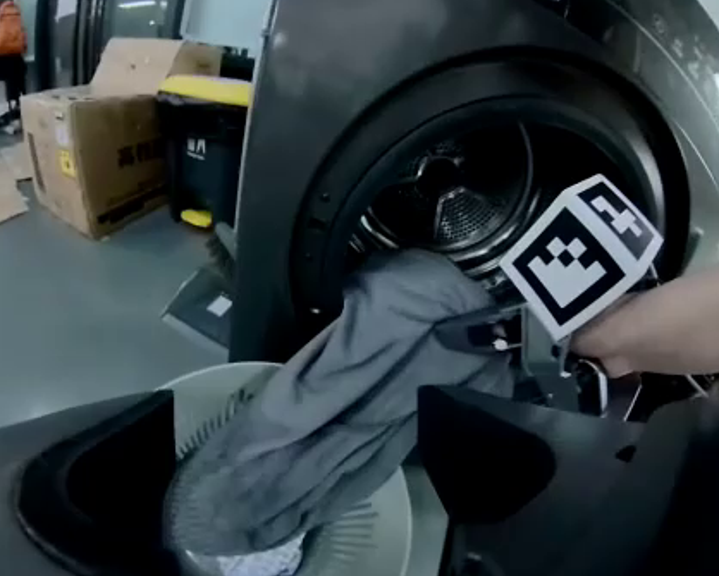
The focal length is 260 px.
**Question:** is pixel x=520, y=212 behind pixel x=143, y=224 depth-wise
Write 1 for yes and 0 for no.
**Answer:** 0

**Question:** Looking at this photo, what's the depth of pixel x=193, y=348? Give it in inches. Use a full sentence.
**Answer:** In this image, the depth of pixel x=193, y=348 is roughly 21.5 inches.

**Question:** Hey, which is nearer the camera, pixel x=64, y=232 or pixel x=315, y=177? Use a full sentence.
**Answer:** Looking at pixel x=64, y=232 and pixel x=315, y=177, the camera sits closer to pixel x=315, y=177.

